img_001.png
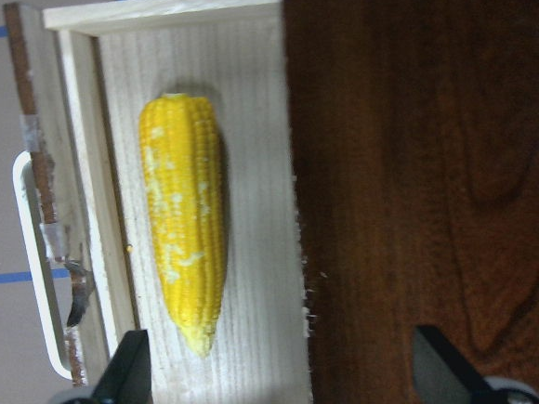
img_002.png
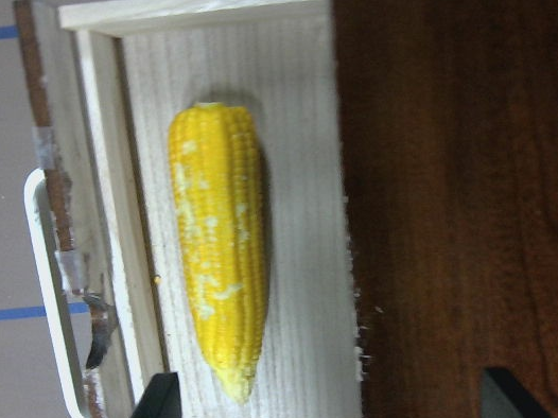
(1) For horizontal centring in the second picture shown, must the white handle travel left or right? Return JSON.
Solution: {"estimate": "right"}
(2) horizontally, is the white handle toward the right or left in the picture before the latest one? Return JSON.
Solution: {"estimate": "left"}
